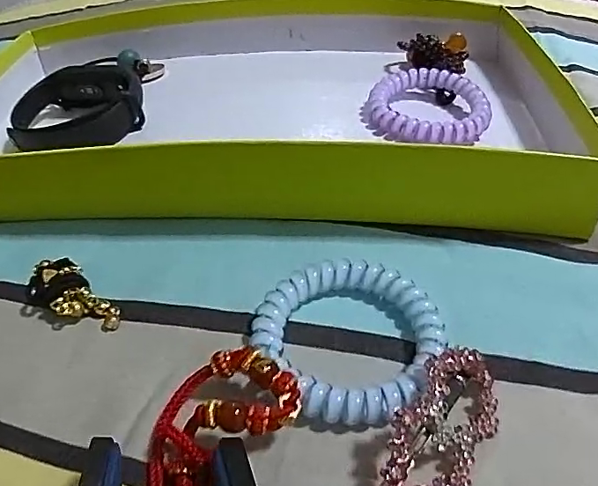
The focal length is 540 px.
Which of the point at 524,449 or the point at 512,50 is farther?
the point at 512,50

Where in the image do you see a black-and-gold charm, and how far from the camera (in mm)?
(68, 292), 156 mm

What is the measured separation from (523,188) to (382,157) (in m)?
0.049

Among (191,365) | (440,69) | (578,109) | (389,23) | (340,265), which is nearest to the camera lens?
(191,365)

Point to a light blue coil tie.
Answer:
(343, 335)

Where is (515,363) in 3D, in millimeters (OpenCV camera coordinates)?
(64, 31, 145)

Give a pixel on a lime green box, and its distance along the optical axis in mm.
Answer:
[253, 178], 173 mm

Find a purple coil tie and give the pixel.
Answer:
(424, 107)

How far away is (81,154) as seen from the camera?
0.169 meters

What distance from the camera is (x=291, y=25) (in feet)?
0.933

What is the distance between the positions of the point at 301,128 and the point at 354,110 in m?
0.028

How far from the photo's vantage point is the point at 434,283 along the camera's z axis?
166mm

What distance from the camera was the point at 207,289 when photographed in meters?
0.166

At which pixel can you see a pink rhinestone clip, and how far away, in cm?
[439,442], 12.6 cm

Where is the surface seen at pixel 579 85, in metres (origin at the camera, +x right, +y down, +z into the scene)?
(0.158, -0.088, 0.261)

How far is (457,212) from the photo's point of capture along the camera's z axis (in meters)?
0.176

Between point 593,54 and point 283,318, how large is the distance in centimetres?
28.2

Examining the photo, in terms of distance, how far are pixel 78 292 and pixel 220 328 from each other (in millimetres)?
46

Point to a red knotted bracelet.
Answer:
[228, 416]

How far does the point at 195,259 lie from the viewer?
17.6 centimetres

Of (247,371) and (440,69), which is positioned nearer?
(247,371)

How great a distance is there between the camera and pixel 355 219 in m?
0.183

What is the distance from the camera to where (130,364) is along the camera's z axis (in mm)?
146
